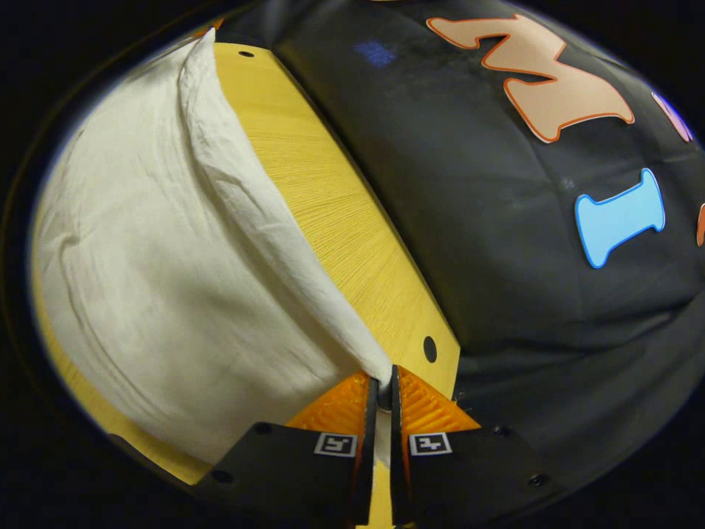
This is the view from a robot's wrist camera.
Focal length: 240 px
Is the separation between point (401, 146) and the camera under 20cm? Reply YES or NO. NO
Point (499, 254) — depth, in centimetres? 39cm, roughly.
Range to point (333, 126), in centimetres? Close to 43cm.
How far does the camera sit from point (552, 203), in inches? It's roughly 11in from the lens.
